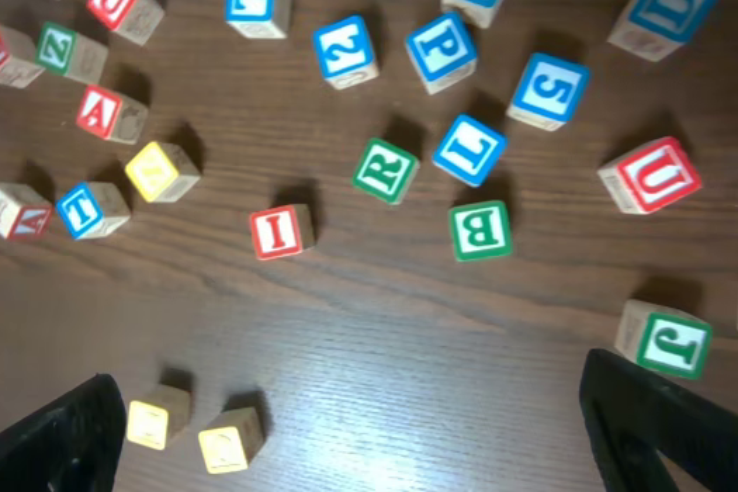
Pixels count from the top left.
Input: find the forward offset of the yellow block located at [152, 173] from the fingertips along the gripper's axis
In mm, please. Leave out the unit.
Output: 217
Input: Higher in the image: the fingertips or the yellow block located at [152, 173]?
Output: The yellow block located at [152, 173]
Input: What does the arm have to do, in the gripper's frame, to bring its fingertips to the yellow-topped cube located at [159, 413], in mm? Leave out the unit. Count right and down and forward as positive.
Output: (-123, 169, 160)
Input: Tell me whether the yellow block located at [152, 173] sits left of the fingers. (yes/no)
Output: Yes
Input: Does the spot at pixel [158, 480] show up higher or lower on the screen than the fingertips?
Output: Lower
